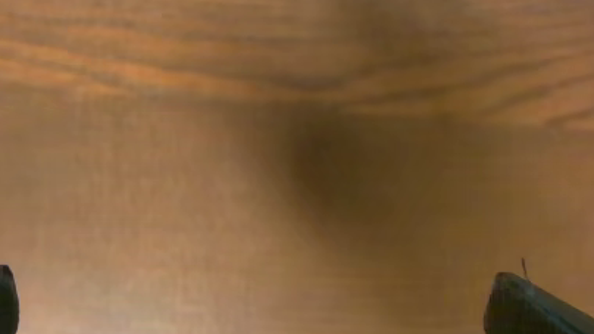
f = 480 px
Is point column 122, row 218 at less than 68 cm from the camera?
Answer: yes
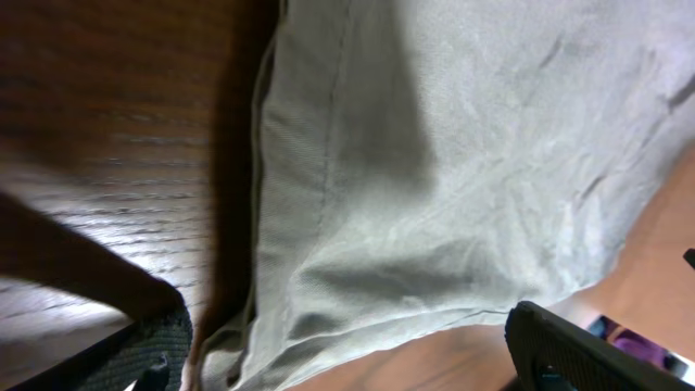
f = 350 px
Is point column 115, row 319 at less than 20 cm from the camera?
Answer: yes
